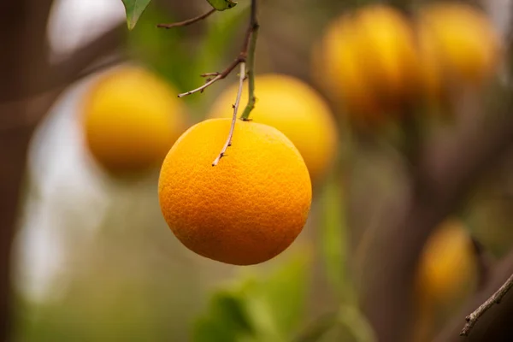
With the gripper opened to 50 millimetres, will the ripe orange @ (x=235, y=192) fit between the fingers? Reply YES or NO.
=> NO
For my lab report, what is the width of the green stem @ (x=250, y=73)?
=> 3 millimetres
I'd like the distance from the camera to the ripe orange @ (x=235, y=192).
=> 492 millimetres
